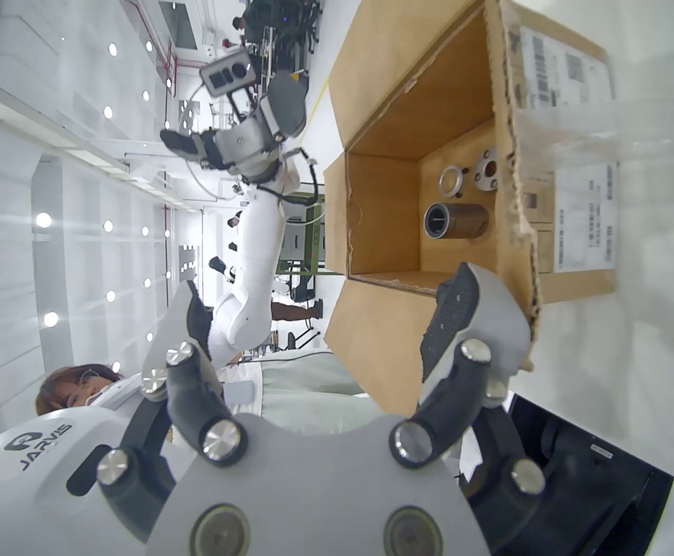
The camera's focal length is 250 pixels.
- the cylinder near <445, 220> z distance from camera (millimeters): 339
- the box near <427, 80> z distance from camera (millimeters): 260
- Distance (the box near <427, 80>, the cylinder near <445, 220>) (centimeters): 16.8
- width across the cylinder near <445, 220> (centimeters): 4.8
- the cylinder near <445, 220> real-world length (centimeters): 8.7
